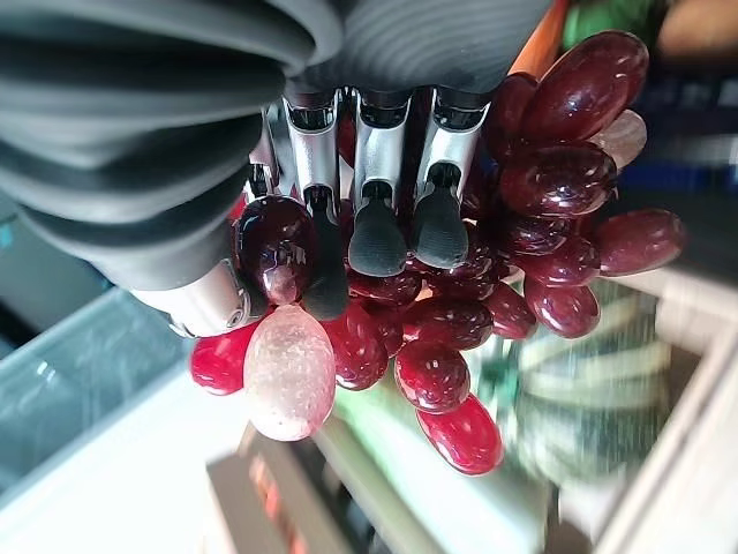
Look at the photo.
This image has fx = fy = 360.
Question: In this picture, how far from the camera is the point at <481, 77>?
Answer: about 80 mm

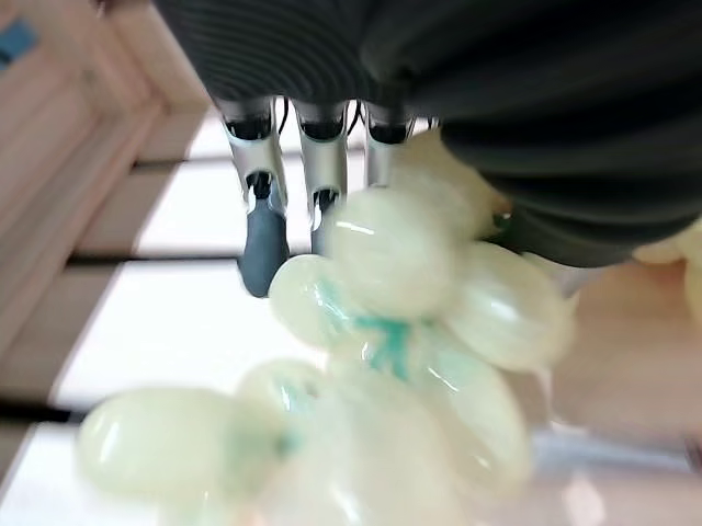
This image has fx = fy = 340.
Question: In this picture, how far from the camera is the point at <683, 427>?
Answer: about 98 mm

